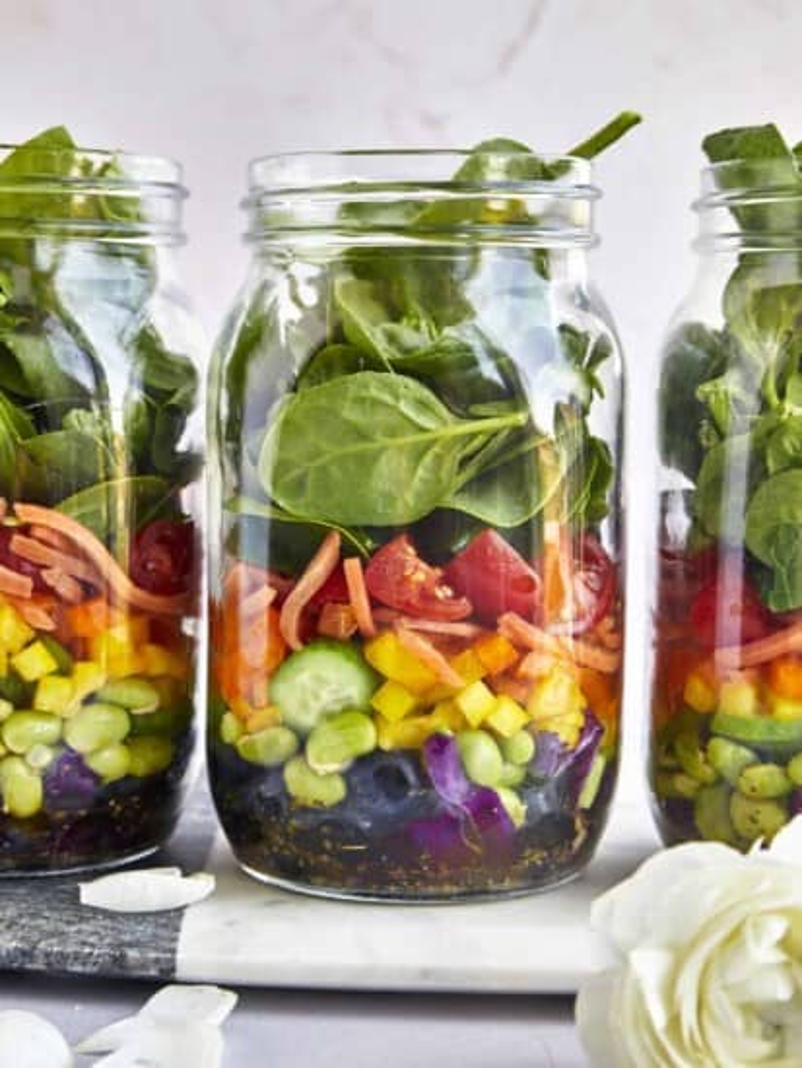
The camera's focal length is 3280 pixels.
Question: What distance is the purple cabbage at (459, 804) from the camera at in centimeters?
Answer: 73.8 centimeters

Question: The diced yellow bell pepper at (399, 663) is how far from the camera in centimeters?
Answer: 73.3 centimeters

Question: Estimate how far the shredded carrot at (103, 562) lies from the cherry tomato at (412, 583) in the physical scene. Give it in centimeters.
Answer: 7.8 centimeters

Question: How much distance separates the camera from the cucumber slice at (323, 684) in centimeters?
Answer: 73.5 centimeters

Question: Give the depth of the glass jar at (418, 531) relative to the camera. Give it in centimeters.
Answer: 73.0 centimeters

